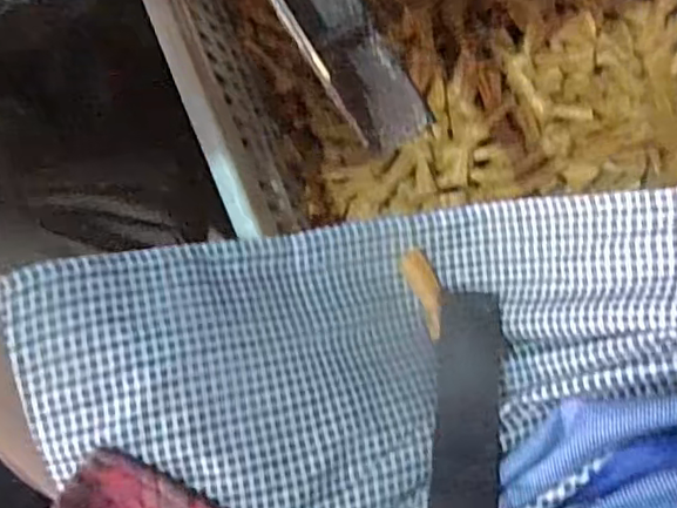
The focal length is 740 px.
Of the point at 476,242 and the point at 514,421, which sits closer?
the point at 514,421

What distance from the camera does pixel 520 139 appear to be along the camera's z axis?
540 millimetres

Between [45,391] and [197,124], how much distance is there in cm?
21.6

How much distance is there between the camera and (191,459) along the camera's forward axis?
0.352 meters

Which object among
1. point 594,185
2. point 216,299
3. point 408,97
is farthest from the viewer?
point 594,185

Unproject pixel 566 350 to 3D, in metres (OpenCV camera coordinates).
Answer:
(0.115, 0.049, 0.370)

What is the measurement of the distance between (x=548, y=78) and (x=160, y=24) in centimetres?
28.1

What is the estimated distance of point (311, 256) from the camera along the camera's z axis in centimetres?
40.6

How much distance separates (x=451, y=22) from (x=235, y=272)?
32.2 centimetres

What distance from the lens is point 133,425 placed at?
345 millimetres

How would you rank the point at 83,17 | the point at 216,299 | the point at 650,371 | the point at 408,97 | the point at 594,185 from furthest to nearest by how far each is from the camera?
the point at 83,17, the point at 594,185, the point at 216,299, the point at 650,371, the point at 408,97

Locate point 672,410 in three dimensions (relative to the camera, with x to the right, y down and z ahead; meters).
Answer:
(0.137, 0.064, 0.299)

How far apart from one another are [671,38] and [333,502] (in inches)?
16.72

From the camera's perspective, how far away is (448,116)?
1.890ft

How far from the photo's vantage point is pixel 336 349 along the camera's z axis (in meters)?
0.388

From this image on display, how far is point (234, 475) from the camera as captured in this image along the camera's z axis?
1.170 feet

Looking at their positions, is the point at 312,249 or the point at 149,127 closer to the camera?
the point at 312,249

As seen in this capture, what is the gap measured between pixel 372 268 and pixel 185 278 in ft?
0.338

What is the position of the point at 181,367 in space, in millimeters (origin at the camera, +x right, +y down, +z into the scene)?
(-76, 55, 360)

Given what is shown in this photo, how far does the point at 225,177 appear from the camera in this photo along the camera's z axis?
1.614 feet

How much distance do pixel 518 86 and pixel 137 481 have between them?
374mm

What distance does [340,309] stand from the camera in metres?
0.399

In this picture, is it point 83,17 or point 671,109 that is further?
point 83,17
